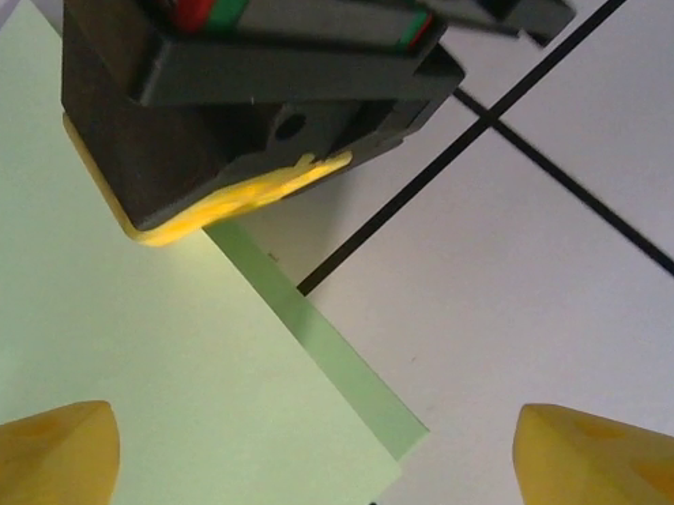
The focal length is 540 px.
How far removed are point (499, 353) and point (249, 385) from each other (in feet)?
0.222

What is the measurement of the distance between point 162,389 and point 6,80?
12.9 cm

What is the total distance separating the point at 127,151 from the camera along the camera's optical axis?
0.100 meters

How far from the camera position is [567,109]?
15.9 cm

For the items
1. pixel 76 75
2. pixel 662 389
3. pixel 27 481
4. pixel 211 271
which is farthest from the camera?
pixel 211 271

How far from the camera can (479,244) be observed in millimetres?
152

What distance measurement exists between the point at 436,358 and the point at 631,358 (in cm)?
4.8

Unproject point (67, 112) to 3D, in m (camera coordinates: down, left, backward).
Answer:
(-0.030, 0.058, -0.112)

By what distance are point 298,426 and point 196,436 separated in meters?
0.029

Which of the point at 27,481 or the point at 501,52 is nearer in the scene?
the point at 27,481

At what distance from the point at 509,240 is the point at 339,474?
7.8cm

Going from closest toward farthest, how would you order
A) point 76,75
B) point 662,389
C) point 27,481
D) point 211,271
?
point 27,481
point 76,75
point 662,389
point 211,271

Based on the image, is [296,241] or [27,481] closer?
[27,481]

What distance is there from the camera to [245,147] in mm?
84

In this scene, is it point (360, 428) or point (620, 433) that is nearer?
point (620, 433)

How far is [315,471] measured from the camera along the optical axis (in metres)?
0.142

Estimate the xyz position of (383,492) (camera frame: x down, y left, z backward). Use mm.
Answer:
(61, -12, -139)

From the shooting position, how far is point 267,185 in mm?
103

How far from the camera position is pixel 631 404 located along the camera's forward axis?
0.138m

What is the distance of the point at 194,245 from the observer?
162mm

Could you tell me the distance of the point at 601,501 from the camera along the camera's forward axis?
2.84 inches

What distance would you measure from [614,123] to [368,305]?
88mm

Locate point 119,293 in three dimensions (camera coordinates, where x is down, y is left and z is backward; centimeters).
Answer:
(1.2, 6.7, -16.1)
